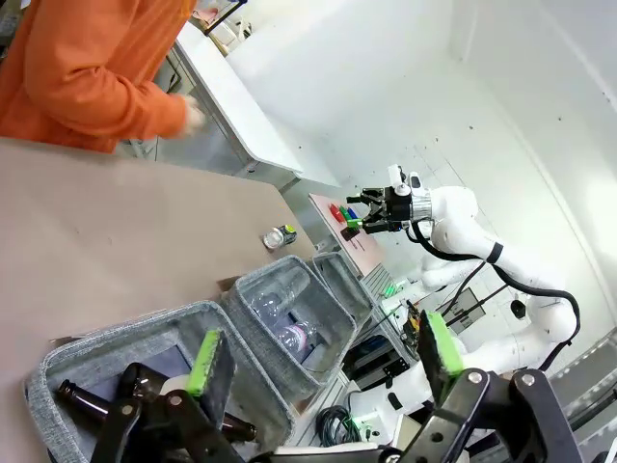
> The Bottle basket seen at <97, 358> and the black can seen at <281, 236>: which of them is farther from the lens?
The black can lies farther out.
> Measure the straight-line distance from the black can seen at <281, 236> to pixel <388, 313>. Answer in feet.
It comes to 4.7 ft.
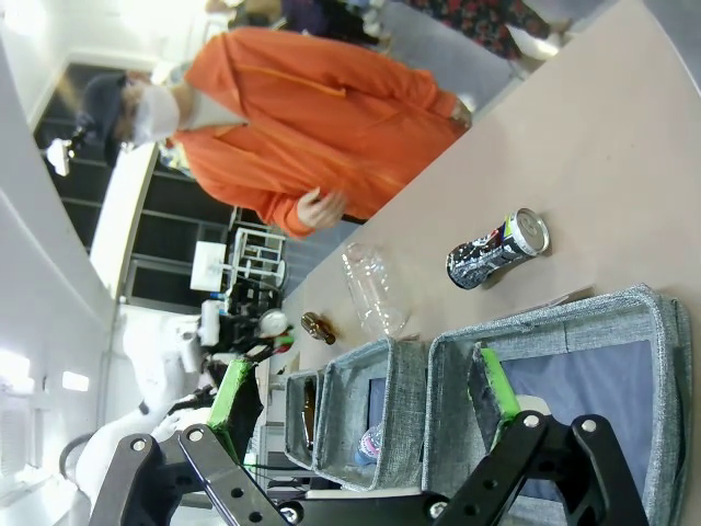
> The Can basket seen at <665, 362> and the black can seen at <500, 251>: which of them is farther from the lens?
The black can lies farther out.
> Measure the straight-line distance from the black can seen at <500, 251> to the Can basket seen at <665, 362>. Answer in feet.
It comes to 0.8 ft.
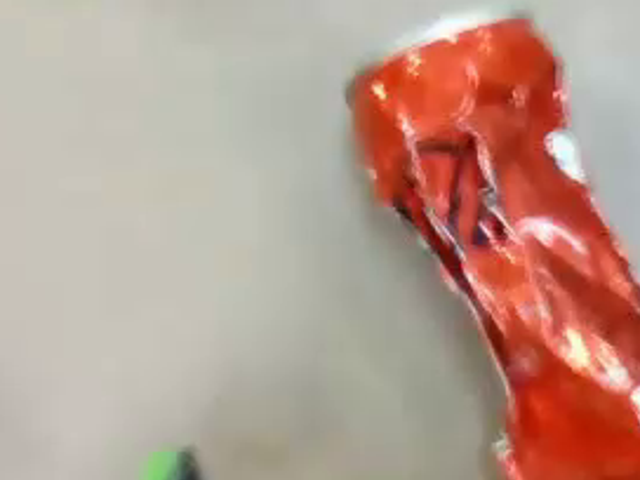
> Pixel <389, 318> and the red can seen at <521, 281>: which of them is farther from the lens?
Pixel <389, 318> lies farther out.
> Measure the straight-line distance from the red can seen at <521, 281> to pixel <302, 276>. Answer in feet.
It comes to 0.2 ft.
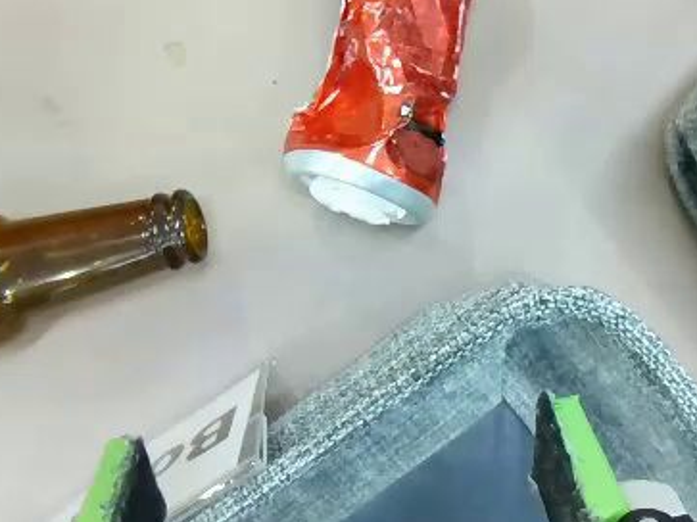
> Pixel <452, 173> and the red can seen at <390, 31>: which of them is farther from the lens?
Pixel <452, 173> lies farther out.
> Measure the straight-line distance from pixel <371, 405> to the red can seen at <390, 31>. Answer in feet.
It comes to 0.4 ft.
